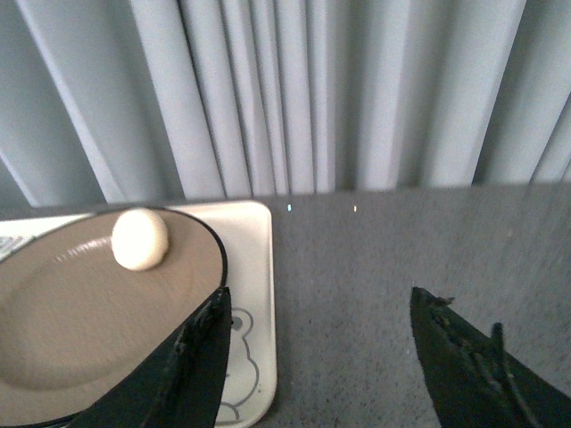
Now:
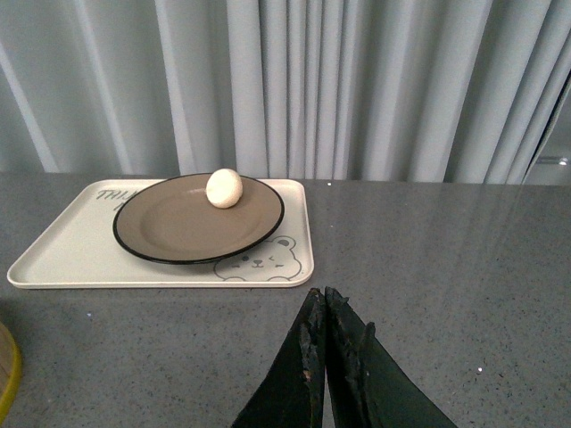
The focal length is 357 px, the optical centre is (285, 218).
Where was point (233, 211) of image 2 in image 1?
[155, 274]
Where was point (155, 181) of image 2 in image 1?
[68, 219]
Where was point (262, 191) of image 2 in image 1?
[199, 237]
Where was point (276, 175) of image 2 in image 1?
[235, 195]
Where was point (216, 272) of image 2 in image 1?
hidden
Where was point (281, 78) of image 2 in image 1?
[218, 57]
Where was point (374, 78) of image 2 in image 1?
[363, 43]
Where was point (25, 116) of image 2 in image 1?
out of view
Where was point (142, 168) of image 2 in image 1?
[55, 199]
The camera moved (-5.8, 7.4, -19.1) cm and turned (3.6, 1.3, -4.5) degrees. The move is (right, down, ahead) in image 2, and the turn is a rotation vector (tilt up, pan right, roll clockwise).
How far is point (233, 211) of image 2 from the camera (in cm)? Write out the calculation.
In image 1: (155, 274)
Lens distortion: small
With the camera's turn undone = (155, 274) rotated by (-3.6, -1.3, 4.5) degrees = (139, 287)
Disparity in x = 139 - 233 = -94 px
Pixels from centre = 139 - 285 = -146 px
Depth = (focal length * move right - pixels from centre * move ahead) / disparity = (357 * (-5.8) - (-146) * (-19.1)) / (-94) = (-2070.6 - 2788.6) / (-94) = -4859.2 / (-94) = 51.7 cm
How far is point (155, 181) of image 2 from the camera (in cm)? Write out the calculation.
In image 1: (68, 219)
Lens distortion: small
With the camera's turn undone = (68, 219) rotated by (-3.6, -1.3, 4.5) degrees = (56, 224)
Disparity in x = 56 - 155 = -99 px
Pixels from centre = 56 - 285 = -229 px
Depth = (focal length * move right - pixels from centre * move ahead) / disparity = (357 * (-5.8) - (-229) * (-19.1)) / (-99) = (-2070.6 - 4373.9) / (-99) = -6444.5 / (-99) = 65.1 cm
